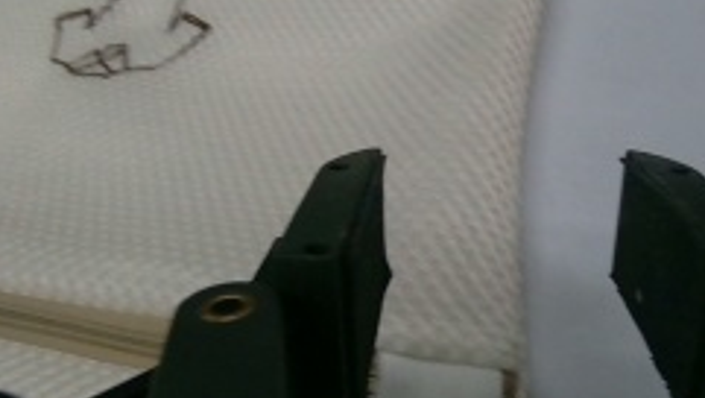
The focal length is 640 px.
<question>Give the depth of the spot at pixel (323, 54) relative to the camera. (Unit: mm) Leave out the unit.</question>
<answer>215</answer>
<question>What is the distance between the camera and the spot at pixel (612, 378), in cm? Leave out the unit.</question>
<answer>13.4</answer>
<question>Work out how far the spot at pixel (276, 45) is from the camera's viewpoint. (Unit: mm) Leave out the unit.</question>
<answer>223</answer>
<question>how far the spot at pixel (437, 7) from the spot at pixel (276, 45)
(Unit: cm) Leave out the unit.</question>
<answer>5.7</answer>
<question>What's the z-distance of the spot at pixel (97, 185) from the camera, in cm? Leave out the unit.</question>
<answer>20.2</answer>
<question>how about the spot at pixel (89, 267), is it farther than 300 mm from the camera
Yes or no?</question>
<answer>no</answer>
